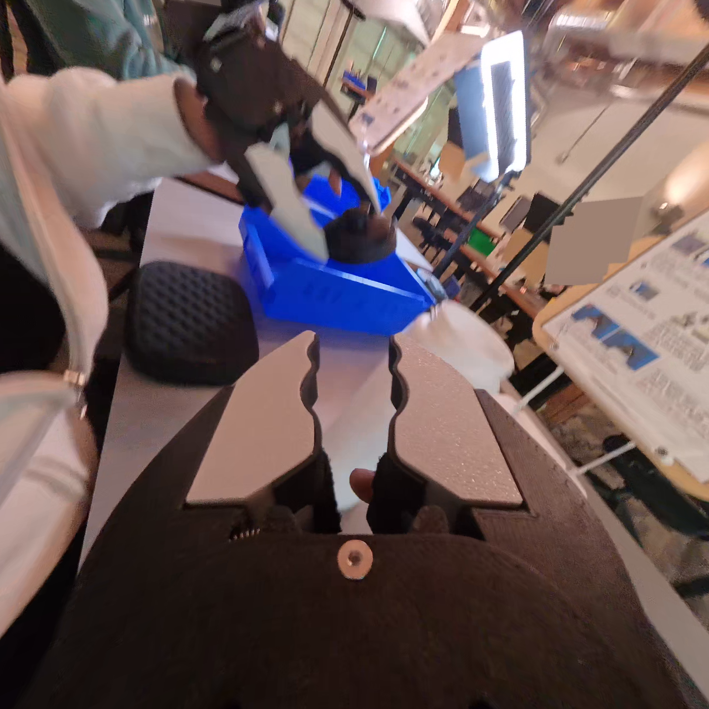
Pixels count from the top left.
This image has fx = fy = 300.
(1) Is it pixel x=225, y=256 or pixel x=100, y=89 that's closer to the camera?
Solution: pixel x=100, y=89
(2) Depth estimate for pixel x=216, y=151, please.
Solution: approximately 24.4 cm
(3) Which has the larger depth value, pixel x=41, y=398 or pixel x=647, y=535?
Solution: pixel x=647, y=535
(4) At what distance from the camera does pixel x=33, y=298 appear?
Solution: approximately 18.1 cm
